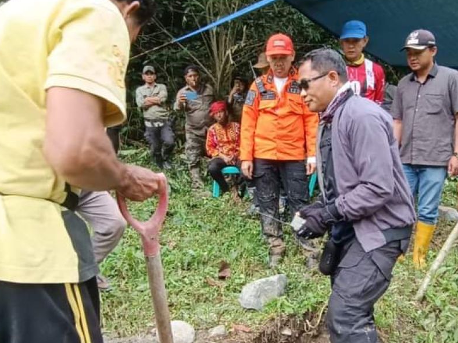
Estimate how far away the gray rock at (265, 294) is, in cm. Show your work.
Endpoints: (239, 303), (287, 281)
Actual span ≈ 37.4 cm
Apparent span = √((287 − 239)² + (303 − 281)²) = 53 px
Focal length ≈ 450 px
Distance = focal length × actual span ÷ apparent span = 450 × 37.4 ÷ 53 = 317.5 cm
